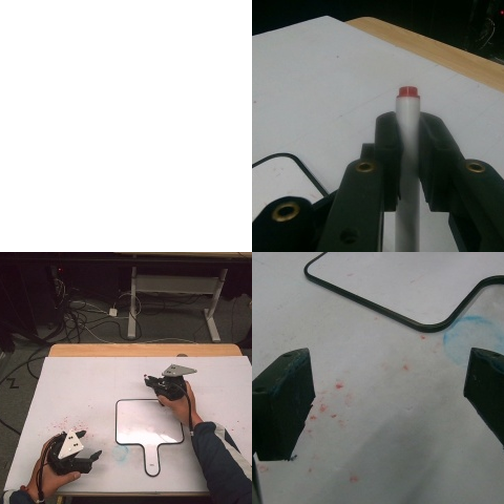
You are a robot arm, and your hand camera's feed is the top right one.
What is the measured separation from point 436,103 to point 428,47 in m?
0.181

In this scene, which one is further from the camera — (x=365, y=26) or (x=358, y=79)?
(x=365, y=26)

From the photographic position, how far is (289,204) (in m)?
0.061

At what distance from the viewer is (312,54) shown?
32.8 centimetres

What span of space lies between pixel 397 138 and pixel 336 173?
0.339ft

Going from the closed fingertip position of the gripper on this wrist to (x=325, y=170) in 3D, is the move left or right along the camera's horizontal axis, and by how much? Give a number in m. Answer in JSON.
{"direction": "left", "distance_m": 0.053}

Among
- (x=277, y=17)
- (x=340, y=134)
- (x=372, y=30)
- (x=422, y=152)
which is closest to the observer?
(x=422, y=152)

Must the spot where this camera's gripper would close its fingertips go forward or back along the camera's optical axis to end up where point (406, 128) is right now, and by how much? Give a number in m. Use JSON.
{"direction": "back", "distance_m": 0.018}

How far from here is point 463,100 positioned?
0.237 m

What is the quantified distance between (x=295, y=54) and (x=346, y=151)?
20.7 cm

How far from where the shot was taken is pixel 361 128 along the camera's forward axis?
0.211 m

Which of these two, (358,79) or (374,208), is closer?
(374,208)

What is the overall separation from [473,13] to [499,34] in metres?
0.338

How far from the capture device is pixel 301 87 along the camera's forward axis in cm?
26.4

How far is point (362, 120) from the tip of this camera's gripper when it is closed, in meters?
0.111

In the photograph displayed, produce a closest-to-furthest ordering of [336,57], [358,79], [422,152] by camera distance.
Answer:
[422,152] < [358,79] < [336,57]

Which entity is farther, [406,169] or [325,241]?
[406,169]

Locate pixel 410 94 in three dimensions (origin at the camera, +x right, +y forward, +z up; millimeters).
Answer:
(14, 95, 13)

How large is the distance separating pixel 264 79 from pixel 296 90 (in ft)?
0.175

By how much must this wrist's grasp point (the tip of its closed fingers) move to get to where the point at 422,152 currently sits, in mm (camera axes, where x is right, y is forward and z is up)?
(4, -23, -4)

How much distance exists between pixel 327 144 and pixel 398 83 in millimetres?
115

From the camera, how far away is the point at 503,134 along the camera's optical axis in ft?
0.649

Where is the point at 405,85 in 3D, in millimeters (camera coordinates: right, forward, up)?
(32, 261, 46)

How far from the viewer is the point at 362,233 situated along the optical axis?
0.158 feet

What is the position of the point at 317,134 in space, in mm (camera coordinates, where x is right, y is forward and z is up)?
(-54, 206, -8)

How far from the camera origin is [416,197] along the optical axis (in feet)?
0.313

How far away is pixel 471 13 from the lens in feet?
4.416
